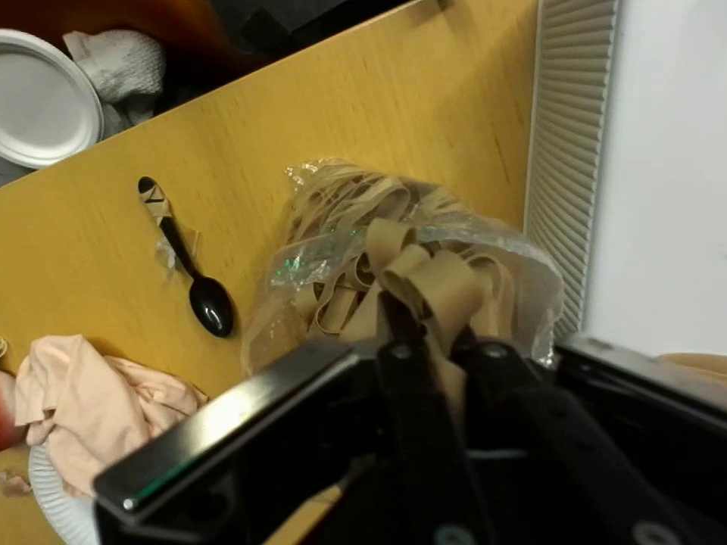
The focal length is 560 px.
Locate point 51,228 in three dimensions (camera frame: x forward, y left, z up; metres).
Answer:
(0.504, 0.295, 0.041)

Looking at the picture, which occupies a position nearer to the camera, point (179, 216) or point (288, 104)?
point (288, 104)

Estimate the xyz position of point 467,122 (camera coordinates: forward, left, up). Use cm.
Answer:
(41.6, -7.6, 11.1)

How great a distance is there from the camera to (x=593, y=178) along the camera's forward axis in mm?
277

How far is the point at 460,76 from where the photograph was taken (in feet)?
1.334

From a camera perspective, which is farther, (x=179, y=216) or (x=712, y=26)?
(x=179, y=216)

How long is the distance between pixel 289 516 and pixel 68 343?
0.466 meters

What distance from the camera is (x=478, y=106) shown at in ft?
1.350

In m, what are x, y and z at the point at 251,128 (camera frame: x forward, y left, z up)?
(0.444, 0.091, 0.117)

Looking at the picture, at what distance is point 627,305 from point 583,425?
0.213 metres

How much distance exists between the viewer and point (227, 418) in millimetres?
100

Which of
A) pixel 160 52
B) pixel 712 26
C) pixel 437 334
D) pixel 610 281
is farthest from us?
pixel 160 52

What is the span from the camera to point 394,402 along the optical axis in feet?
0.353

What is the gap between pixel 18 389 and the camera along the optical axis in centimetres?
51.4

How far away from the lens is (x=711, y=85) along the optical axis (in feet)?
0.850

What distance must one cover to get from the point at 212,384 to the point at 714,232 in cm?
42.1

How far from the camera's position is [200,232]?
18.87 inches

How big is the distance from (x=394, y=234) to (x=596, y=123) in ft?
0.496

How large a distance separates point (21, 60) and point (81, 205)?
0.235m

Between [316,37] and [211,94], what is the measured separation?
3.74 inches

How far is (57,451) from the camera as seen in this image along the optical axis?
48.2 centimetres

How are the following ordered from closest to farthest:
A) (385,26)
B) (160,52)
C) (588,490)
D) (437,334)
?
(588,490) < (437,334) < (385,26) < (160,52)

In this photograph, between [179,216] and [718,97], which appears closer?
[718,97]
